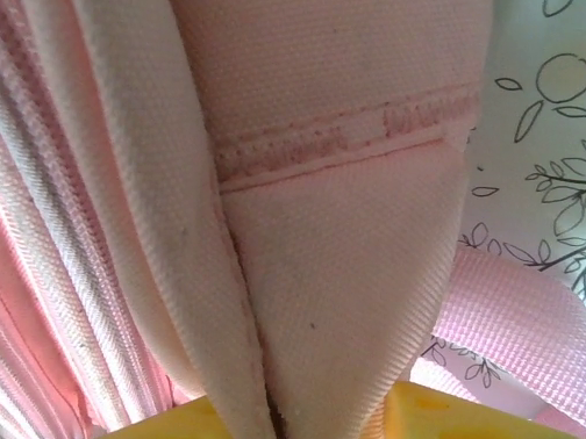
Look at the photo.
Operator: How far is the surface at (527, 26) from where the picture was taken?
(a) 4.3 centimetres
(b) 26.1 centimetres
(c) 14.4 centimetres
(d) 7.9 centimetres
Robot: d
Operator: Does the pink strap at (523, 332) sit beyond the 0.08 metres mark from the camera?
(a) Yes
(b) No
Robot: a
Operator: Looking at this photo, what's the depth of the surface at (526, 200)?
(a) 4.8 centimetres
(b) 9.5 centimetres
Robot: b
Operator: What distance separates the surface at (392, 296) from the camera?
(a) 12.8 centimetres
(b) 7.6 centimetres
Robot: b
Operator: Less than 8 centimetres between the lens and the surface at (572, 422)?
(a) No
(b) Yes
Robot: a
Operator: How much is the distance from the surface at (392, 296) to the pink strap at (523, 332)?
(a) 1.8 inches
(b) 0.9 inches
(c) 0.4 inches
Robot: a
